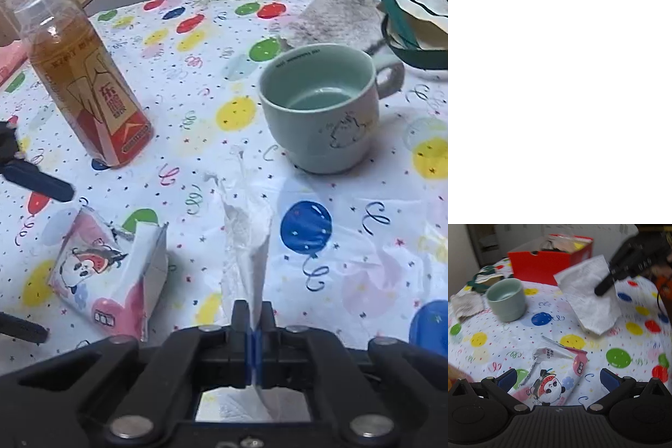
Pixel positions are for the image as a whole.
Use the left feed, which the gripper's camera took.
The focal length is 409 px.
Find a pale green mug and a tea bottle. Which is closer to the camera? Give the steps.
Pale green mug: at (322, 110), depth ≈ 25.3 cm
Tea bottle: at (87, 82), depth ≈ 32.2 cm
Comparison: 25.3 < 32.2
Answer: pale green mug
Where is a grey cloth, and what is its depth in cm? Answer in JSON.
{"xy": [339, 11], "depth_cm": 40.7}
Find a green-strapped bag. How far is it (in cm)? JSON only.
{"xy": [438, 17], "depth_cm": 34.5}
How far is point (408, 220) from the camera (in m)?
0.27
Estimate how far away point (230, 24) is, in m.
0.52
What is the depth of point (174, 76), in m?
0.47
